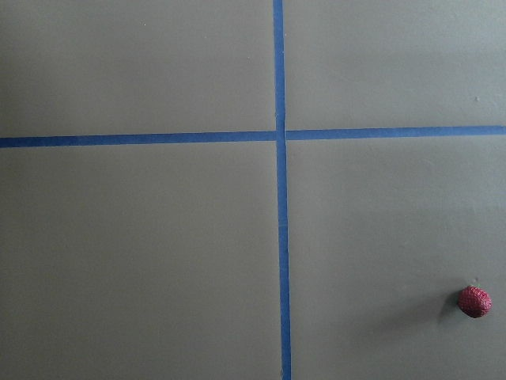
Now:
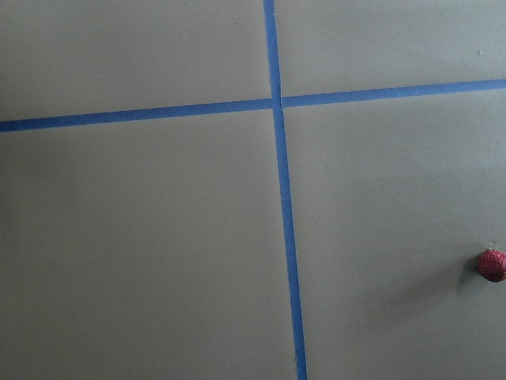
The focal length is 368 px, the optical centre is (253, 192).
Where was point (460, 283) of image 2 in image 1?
[441, 315]
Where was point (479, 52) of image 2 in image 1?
[476, 99]
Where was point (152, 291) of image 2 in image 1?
[154, 302]
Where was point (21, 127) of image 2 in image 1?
[43, 144]
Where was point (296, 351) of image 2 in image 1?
[283, 367]
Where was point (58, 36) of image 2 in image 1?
[82, 61]
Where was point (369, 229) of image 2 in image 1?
[359, 258]
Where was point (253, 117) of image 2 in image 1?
[257, 147]
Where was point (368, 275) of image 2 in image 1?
[355, 302]
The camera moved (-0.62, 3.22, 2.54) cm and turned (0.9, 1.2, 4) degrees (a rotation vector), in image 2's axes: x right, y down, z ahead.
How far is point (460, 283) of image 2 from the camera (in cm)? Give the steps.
Same point in image 1: (441, 315)
Lens distortion: small
With the camera's turn undone = (441, 315) rotated by (-0.9, -1.2, -4) degrees = (441, 307)
Disparity in y = 307 - 283 = 24 px
Pixels from centre = 307 - 192 = 115 px
Depth = (focal length · move down - pixels from centre · move ahead) / disparity = (368 · 3.22 - 115 · 2.54) / 24 = (1184.96 - 292.1) / 24 = 892.86 / 24 = 37.2 cm
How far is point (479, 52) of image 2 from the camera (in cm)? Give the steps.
Same point in image 1: (476, 99)
Lens distortion: small
With the camera's turn undone = (476, 99) rotated by (-0.9, -1.2, -4) degrees = (458, 91)
Disparity in y = 91 - 52 = 39 px
Pixels from centre = 91 - 192 = -101 px
Depth = (focal length · move down - pixels from centre · move ahead) / disparity = (368 · 3.22 - (-101) · 2.54) / 39 = (1184.96 - (-256.54)) / 39 = 1441.5 / 39 = 37.0 cm
